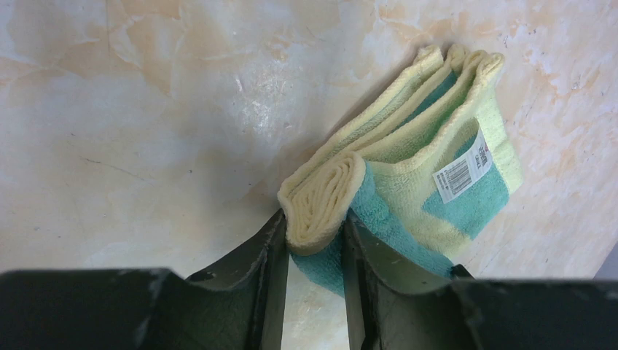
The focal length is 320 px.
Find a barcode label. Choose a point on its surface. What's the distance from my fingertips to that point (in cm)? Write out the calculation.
Where the fingertips would meet: pixel (314, 216), depth ~ 14.9 cm
Barcode label: pixel (455, 178), depth ~ 17.0 cm
Forward = object depth - fingertip depth = 17.0 - 14.9 = 2.1 cm
Right of the fingertips ~ 7.7 cm
Down from the fingertips ~ -1.8 cm
Straight-line distance = sqrt(forward**2 + right**2 + down**2) = sqrt(2.1**2 + 7.7**2 + (-1.8)**2) = 8.2 cm
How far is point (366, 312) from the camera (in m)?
0.08
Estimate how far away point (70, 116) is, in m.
0.10
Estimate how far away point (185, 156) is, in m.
0.12
